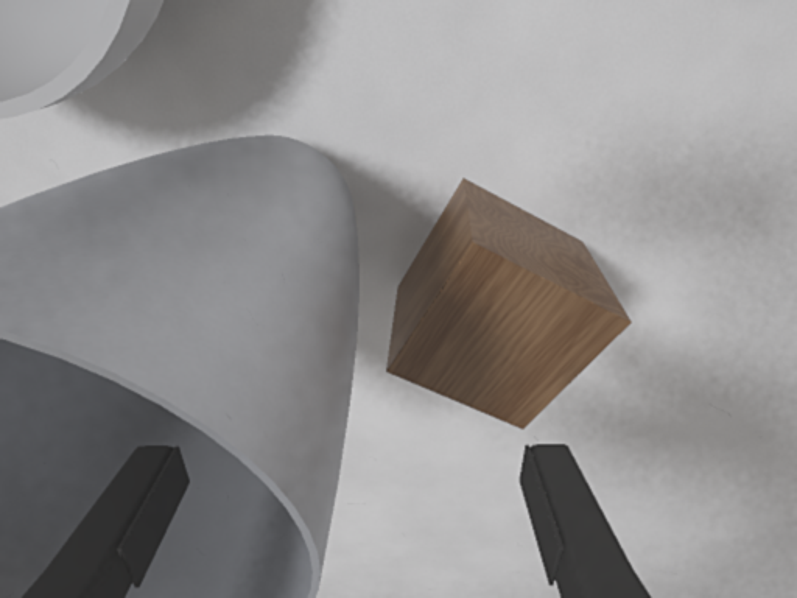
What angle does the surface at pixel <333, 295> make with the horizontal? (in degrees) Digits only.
85

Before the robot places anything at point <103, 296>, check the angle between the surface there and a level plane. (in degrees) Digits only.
89

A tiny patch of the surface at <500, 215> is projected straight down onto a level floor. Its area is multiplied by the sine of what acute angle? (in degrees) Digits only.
0

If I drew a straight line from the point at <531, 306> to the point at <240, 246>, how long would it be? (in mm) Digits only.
91

